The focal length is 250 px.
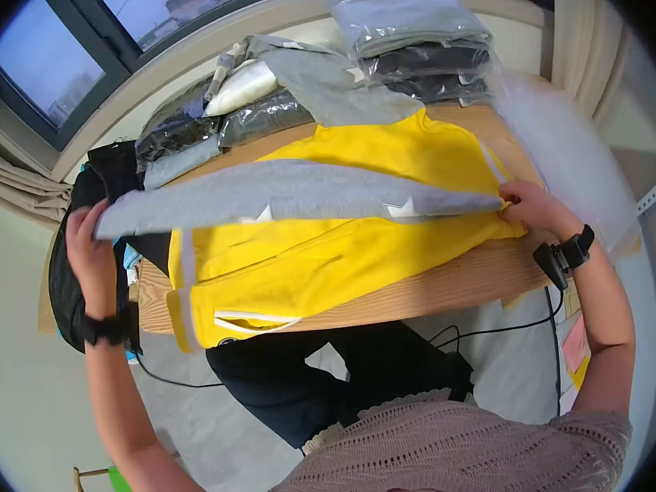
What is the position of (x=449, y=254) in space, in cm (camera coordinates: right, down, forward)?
(16.4, 1.0, 31.4)

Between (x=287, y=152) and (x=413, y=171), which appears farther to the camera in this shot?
(x=287, y=152)

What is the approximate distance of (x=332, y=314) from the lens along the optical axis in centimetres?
32.5

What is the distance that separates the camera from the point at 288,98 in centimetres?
41.9

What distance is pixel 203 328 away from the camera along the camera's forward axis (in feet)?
1.076

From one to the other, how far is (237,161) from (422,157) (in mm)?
382

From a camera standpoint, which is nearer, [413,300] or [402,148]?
[413,300]

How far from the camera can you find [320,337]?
0.527 m

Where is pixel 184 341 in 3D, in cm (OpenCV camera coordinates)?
(-23.4, 15.5, 34.1)

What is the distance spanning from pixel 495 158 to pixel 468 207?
0.160 metres

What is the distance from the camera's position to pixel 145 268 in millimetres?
449

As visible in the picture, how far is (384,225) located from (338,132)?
206mm

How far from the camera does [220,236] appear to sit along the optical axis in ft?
1.338

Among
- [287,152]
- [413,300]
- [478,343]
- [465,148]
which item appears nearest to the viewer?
[413,300]

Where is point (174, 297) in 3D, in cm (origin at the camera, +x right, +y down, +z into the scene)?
(-25.4, 8.3, 35.4)

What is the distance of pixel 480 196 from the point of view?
279mm

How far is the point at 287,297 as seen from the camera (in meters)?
0.324

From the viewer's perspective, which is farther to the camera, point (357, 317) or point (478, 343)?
point (478, 343)

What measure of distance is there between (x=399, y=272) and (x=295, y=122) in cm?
34.7

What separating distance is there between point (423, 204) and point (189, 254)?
382mm

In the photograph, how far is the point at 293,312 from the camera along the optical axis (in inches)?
12.66

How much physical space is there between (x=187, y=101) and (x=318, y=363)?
39.74 inches

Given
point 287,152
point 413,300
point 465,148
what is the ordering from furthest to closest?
point 287,152 → point 465,148 → point 413,300
